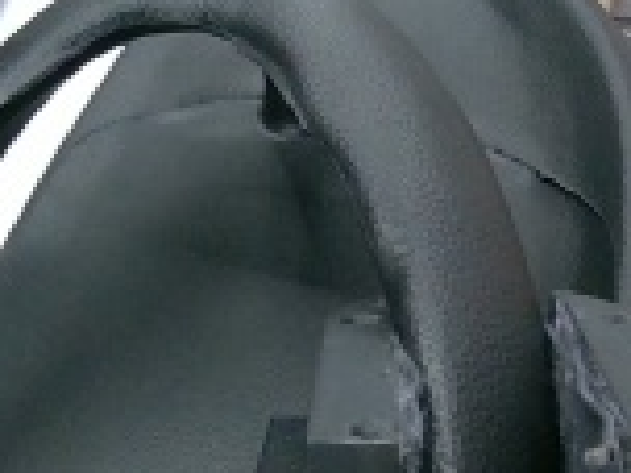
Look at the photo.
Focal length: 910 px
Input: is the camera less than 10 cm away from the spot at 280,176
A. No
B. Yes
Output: A.
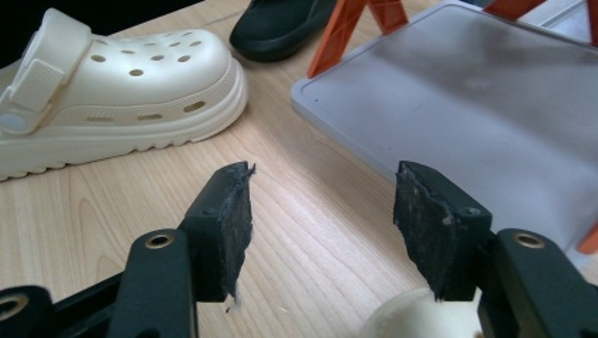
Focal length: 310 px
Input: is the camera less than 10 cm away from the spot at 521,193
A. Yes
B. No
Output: B.
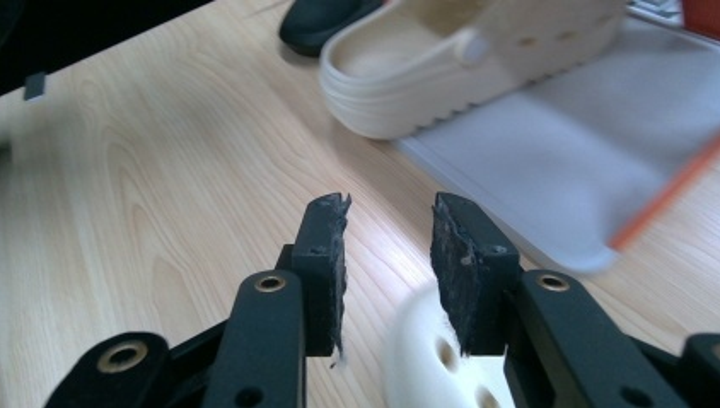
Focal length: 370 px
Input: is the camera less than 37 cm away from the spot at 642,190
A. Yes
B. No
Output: A.
